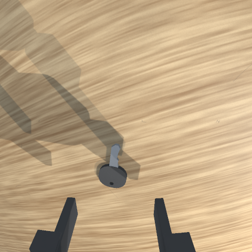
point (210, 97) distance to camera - 14.4 centimetres.
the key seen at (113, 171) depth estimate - 18.5 centimetres.
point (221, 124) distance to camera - 15.2 centimetres.
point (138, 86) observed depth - 14.9 centimetres.
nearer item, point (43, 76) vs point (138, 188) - Point (43, 76).
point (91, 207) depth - 22.1 centimetres.
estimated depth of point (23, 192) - 23.2 centimetres.
